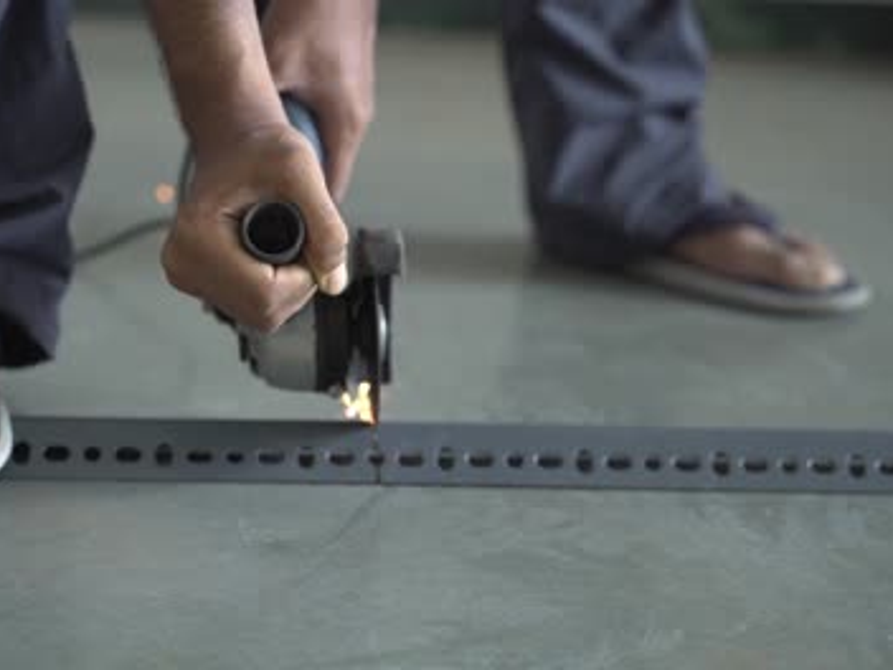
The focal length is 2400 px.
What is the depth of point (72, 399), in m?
1.35
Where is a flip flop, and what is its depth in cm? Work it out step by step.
Location: (747, 288)
Opposite edges: (632, 265), (871, 300)
Size in pixels = √((871 − 632)² + (300 − 265)²) = 242 px
Actual size ≈ 15.7 cm
Distance = focal length × actual size ÷ size in pixels = 2400 × 15.7 ÷ 242 = 155.7 cm
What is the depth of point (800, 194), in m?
1.85
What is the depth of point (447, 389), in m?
1.39
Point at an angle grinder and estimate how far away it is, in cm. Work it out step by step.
Location: (323, 321)
Opposite edges: (285, 95), (361, 417)
Size in pixels = √((361 − 285)² + (417 − 95)²) = 331 px
Actual size ≈ 16.9 cm
Distance = focal length × actual size ÷ size in pixels = 2400 × 16.9 ÷ 331 = 122.5 cm
